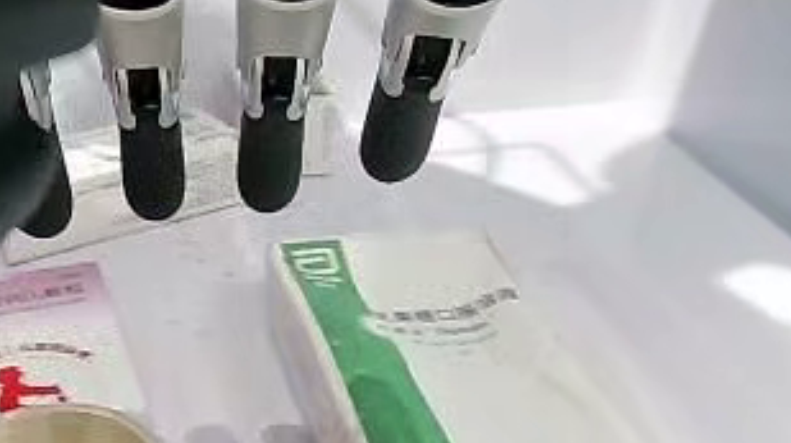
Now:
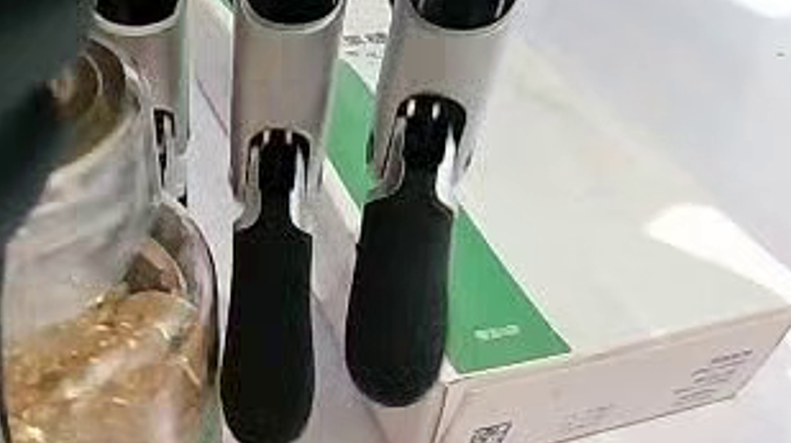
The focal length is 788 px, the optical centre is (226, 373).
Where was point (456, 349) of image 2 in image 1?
out of view
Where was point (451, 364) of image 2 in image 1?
out of view
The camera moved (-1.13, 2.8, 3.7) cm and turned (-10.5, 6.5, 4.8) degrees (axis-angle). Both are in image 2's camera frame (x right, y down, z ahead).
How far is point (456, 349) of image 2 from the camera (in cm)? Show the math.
Match in image 1: out of view, so can't triangulate
Depth by eye: about 15.9 cm
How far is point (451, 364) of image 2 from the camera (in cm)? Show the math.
Match in image 1: out of view, so can't triangulate
Depth by eye: about 15.6 cm
